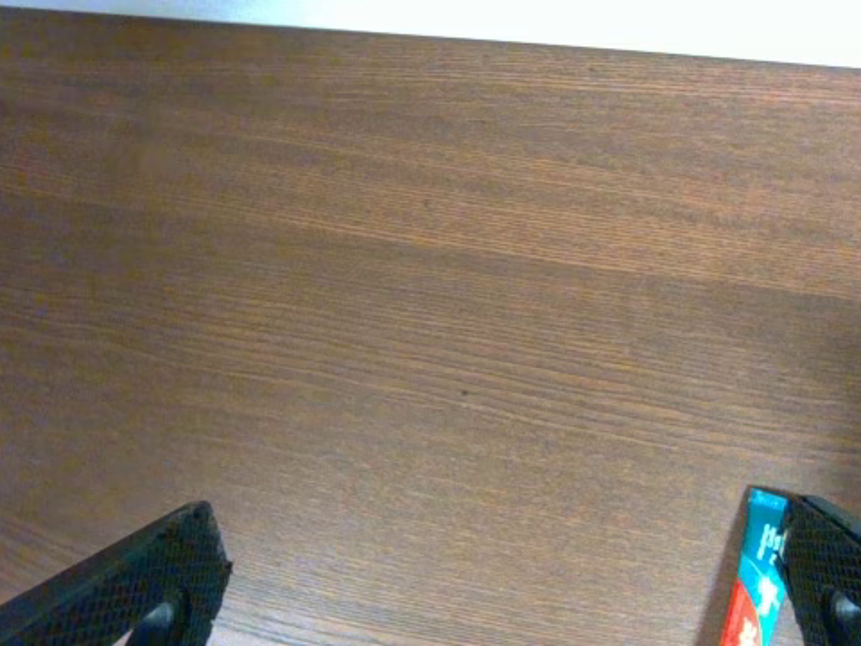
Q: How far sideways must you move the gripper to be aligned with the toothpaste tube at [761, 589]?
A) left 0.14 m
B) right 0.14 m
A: B
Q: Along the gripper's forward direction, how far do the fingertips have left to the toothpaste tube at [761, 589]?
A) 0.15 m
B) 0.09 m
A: A
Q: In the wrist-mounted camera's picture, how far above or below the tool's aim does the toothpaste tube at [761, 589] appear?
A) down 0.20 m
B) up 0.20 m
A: A
